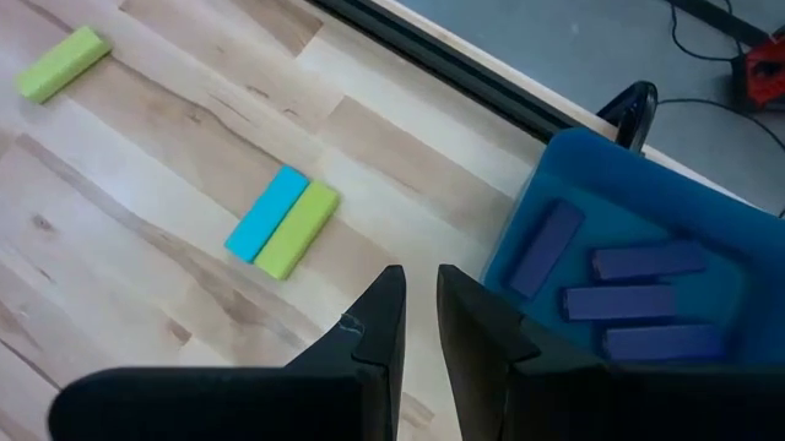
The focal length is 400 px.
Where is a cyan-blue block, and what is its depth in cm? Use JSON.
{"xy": [258, 226], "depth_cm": 29.4}
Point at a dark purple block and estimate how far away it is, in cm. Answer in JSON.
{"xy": [647, 300], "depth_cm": 27.3}
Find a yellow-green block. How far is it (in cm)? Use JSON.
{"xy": [307, 218], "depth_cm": 29.4}
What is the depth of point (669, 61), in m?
1.223
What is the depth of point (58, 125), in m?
0.330
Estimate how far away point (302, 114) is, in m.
0.325
